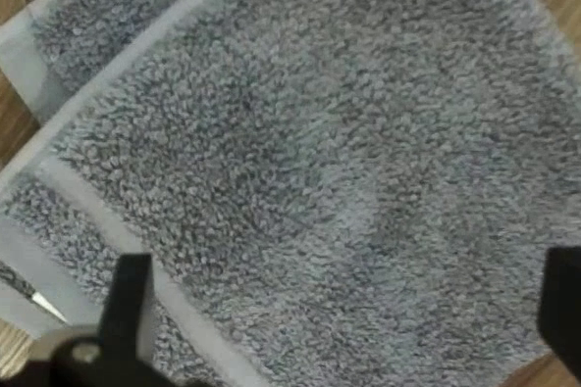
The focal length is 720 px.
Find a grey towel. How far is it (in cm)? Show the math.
Location: (341, 140)
Edge pixels: (170, 322), (560, 36)
Size in pixels = √((560 - 170)² + (322 - 36)²) = 484 px
True size ≈ 15.4 cm
Distance from the camera = focal length · true size / size in pixels = 720 · 15.4 / 484 = 22.9 cm
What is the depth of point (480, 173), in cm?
23.0
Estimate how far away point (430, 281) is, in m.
0.245
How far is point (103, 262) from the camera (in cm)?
24.1
